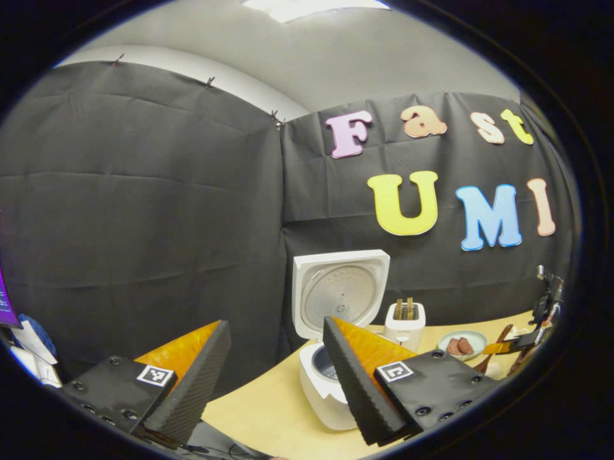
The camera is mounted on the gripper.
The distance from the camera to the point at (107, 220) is 16 inches.
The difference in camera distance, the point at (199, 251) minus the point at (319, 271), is 11 inches.
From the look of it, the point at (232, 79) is 63 inches from the camera.
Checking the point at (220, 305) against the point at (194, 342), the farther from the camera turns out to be the point at (220, 305).
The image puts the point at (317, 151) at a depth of 44 inches.
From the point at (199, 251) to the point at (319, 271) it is 21 inches.
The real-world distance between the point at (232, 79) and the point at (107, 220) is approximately 90 inches.
